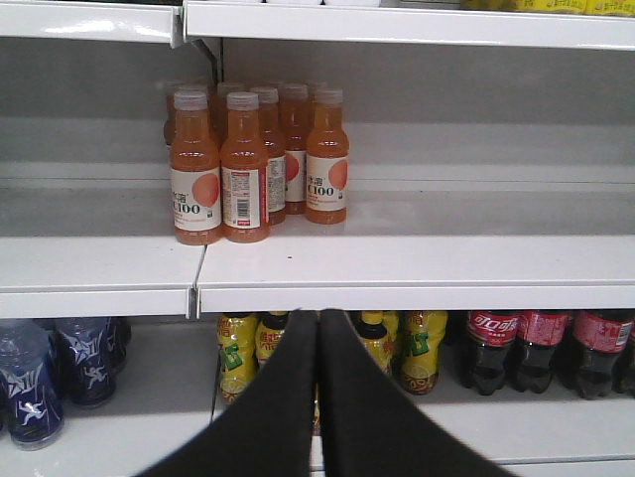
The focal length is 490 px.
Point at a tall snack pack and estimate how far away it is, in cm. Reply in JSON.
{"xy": [424, 327], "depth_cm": 77.8}
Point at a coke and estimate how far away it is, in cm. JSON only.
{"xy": [490, 335], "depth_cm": 78.7}
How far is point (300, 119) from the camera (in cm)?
73.1
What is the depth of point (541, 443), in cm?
74.9
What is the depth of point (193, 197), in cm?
63.5
